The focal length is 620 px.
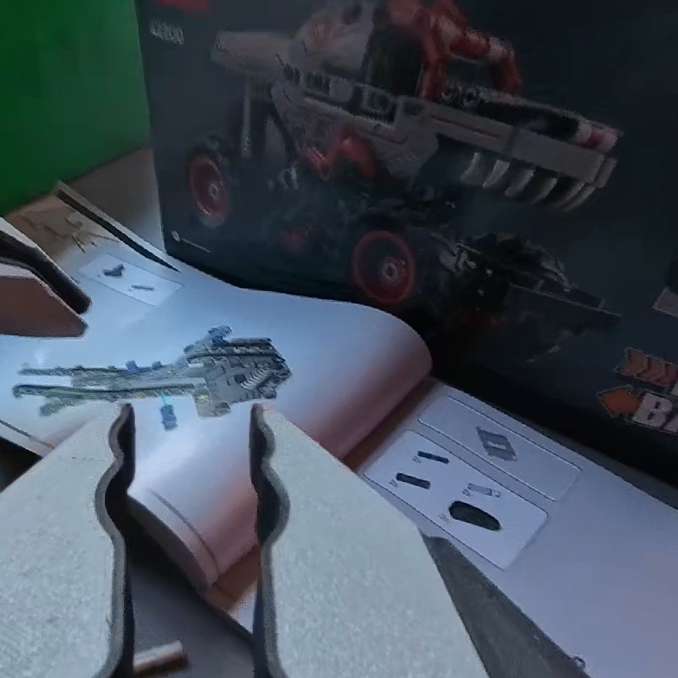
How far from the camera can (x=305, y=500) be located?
0.327ft

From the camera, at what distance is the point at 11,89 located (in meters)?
0.308

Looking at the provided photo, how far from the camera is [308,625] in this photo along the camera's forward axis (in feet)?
0.244

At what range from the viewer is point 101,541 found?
0.271 feet

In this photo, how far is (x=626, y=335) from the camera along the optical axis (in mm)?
216

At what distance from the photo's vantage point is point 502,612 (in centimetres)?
8.3
